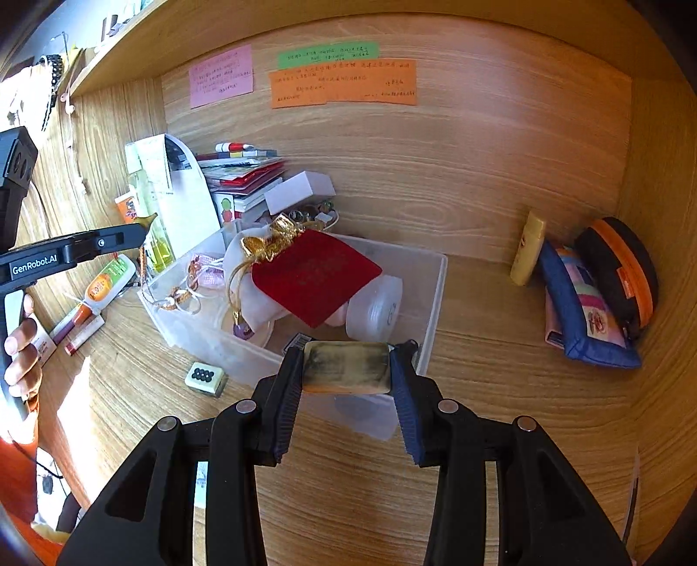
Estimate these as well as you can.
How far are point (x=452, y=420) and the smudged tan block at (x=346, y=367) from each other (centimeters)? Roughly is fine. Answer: Straight line: 6 cm.
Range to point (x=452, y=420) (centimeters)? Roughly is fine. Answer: It's about 7 cm away.
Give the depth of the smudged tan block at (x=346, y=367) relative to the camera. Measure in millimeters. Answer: About 115 mm from the camera.
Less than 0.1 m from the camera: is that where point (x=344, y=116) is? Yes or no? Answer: No
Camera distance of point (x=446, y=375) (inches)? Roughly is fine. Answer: 9 in or so.
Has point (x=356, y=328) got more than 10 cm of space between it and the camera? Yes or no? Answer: Yes
